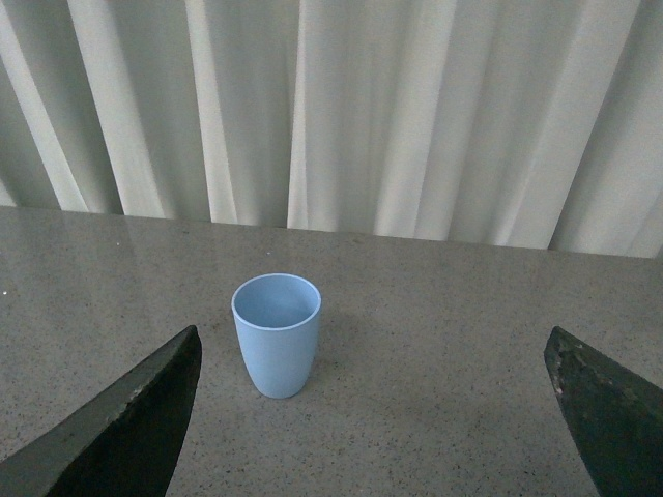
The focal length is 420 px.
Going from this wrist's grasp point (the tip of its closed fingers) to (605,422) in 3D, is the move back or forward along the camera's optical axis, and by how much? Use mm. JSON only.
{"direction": "back", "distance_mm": 21}

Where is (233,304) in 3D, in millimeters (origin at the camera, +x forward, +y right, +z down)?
(362, -85, 44)

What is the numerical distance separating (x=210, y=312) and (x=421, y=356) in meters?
0.26

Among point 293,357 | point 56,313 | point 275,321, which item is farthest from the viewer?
point 56,313

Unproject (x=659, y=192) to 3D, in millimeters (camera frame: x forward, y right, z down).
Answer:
(594, 477, -91)

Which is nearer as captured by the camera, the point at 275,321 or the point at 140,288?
the point at 275,321

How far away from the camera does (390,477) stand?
1.112ft

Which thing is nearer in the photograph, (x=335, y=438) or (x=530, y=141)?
(x=335, y=438)

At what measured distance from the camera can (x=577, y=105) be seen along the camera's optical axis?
527mm

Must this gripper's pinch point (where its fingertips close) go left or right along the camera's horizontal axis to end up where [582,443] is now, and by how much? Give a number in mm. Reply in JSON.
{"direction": "right", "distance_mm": 45}

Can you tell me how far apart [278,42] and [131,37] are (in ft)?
0.65

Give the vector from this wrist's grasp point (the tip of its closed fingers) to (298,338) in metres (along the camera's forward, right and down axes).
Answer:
(0.248, -0.036, 0.049)

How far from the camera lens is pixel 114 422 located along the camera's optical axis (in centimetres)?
6.7

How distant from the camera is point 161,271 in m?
0.58

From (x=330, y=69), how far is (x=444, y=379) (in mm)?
407

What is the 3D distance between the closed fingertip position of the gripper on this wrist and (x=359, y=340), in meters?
0.39

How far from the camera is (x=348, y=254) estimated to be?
64.3 cm

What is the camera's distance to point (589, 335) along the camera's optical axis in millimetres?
498

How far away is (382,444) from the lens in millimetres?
365

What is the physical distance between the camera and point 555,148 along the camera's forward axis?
22.17 inches

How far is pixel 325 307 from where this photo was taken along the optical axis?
52.8cm

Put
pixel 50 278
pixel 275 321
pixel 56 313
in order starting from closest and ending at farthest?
1. pixel 275 321
2. pixel 56 313
3. pixel 50 278

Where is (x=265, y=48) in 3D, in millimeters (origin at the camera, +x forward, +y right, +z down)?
(573, -91, -288)

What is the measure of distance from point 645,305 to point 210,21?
2.223 feet

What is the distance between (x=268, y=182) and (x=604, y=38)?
493 millimetres

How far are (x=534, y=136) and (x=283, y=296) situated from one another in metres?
0.42

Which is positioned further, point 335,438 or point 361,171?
point 361,171
